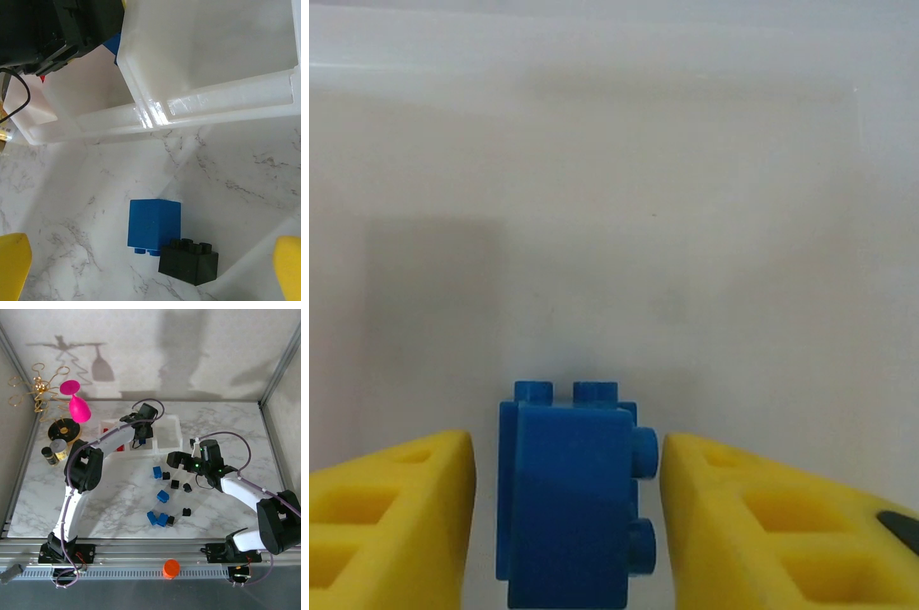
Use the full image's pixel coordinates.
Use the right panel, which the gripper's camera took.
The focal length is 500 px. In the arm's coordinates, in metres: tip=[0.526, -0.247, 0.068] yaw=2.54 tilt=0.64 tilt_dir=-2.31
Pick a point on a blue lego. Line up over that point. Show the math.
Blue lego: pixel (568, 502)
Spot straight below the gripper: (568, 457)
Gap right in the image ≈ -0.001 m
Gap up in the image ≈ -0.006 m
Image right, in the arm's axes = (cos(yaw), sin(yaw)) = (cos(2.54), sin(2.54)) = (-0.824, 0.566)
Image up, in the arm's axes = (-sin(yaw), cos(yaw)) = (-0.566, -0.824)
Move = gap right * image right + gap up * image up = -0.001 * (-0.824, 0.566) + (-0.006) * (-0.566, -0.824) = (0.004, 0.004) m
Target = tip + move = (0.526, -0.247) + (0.004, 0.004) = (0.530, -0.243) m
Length of the move = sqrt(0.004^2 + 0.004^2) = 0.006 m
Lined up before moving (within 0.02 m)? 0.006 < 0.02, so yes
